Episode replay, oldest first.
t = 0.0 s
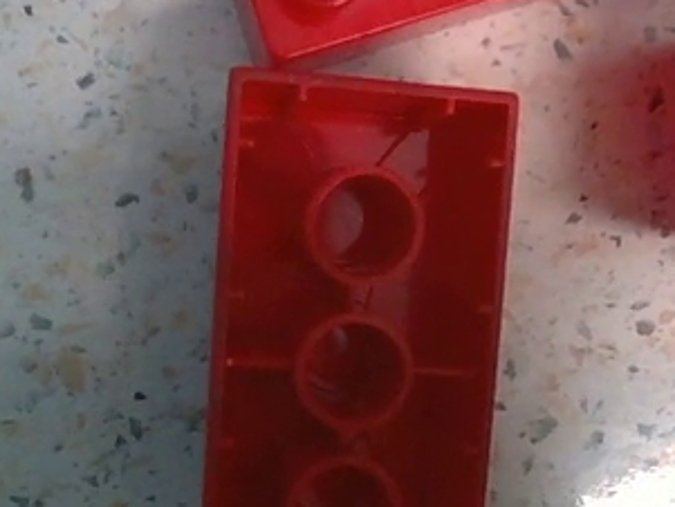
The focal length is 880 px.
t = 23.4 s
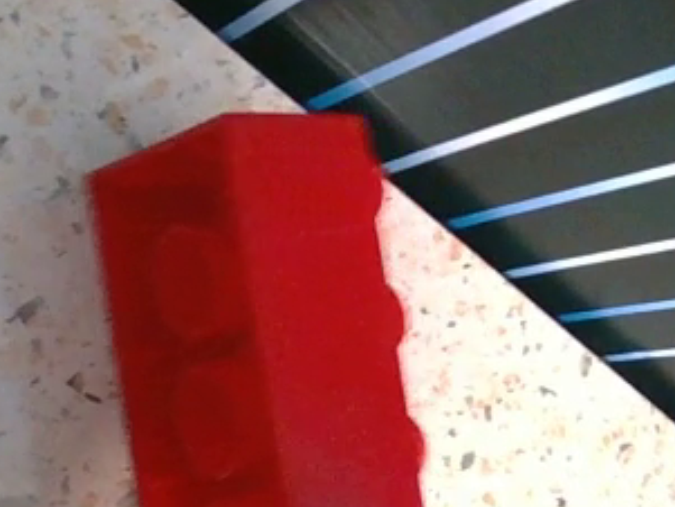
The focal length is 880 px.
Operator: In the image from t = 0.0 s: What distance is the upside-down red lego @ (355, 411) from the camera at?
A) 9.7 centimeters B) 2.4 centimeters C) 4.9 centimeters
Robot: A
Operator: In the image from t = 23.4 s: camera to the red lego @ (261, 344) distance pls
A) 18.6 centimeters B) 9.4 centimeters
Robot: B
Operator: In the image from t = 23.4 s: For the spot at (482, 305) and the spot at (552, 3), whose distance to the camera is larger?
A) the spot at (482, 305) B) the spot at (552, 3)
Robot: A
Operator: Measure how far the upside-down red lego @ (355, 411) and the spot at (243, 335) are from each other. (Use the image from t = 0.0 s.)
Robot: 1.5 centimeters
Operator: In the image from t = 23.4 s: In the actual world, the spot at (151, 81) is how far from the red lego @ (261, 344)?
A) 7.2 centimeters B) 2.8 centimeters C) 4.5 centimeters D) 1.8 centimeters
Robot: C
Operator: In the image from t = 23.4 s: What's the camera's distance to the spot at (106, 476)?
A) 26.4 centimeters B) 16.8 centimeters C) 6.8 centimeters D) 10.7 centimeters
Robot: D
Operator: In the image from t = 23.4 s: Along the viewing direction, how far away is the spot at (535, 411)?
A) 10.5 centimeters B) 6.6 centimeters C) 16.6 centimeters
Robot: C
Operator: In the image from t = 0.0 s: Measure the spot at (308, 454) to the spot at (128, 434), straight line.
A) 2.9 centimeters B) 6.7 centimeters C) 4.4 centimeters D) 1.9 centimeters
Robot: A
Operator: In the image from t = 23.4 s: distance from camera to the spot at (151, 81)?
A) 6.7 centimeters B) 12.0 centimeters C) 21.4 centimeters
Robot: B
